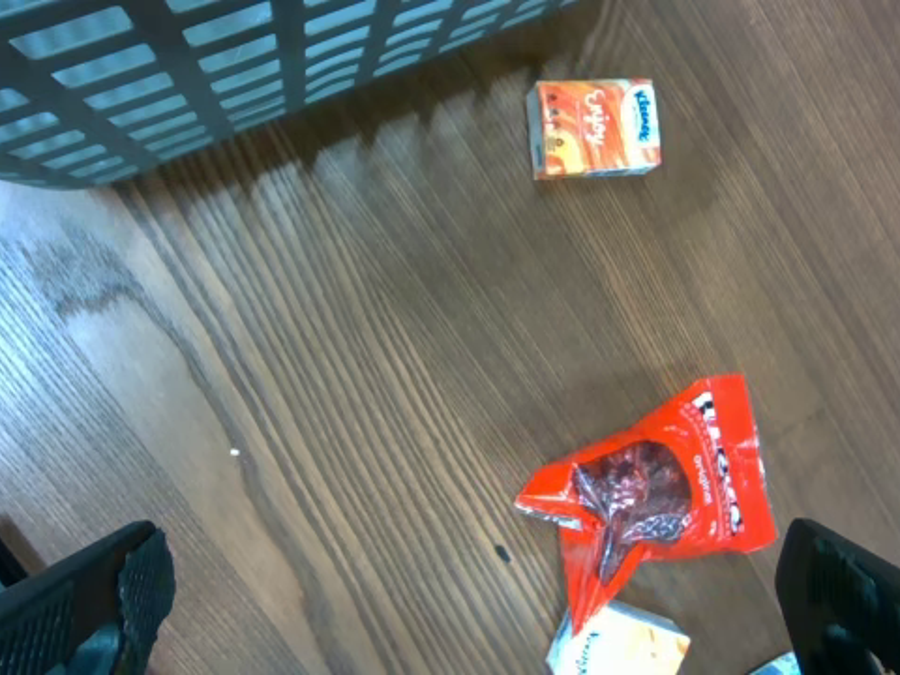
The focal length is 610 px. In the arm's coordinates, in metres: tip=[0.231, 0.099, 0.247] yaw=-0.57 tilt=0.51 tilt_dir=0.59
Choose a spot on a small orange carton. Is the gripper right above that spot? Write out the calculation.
Small orange carton: pixel (593, 119)
Spot straight below the gripper: (371, 398)
Gap right in the picture: about 0.121 m
Gap up in the picture: about 0.163 m
Picture right, in the arm's axes = (cos(yaw), sin(yaw)) = (cos(-0.57), sin(-0.57)) = (0.842, -0.540)
Picture up, in the arm's axes = (-sin(yaw), cos(yaw)) = (0.540, 0.842)
Move = gap right * picture right + gap up * picture up = 0.121 * (0.842, -0.540) + 0.163 * (0.540, 0.842) = (0.190, 0.072) m
Target = tip + move = (0.231, 0.099) + (0.190, 0.072) = (0.421, 0.171) m
Length of the move = sqrt(0.190^2 + 0.072^2) = 0.203 m
Lined up (within 0.02 m)? 0.203 >= 0.02, so no
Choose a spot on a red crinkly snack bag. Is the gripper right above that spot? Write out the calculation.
Red crinkly snack bag: pixel (655, 495)
Spot straight below the gripper: (371, 398)
Gap right in the picture: about 0.156 m
Gap up in the picture: about -0.052 m
Picture right, in the arm's axes = (cos(yaw), sin(yaw)) = (cos(-0.57), sin(-0.57)) = (0.842, -0.540)
Picture up, in the arm's axes = (-sin(yaw), cos(yaw)) = (0.540, 0.842)
Move = gap right * picture right + gap up * picture up = 0.156 * (0.842, -0.540) + (-0.052) * (0.540, 0.842) = (0.103, -0.128) m
Target = tip + move = (0.231, 0.099) + (0.103, -0.128) = (0.334, -0.029) m
Length of the move = sqrt(0.103^2 + (-0.128)^2) = 0.164 m
Lined up (within 0.02 m)? 0.164 >= 0.02, so no
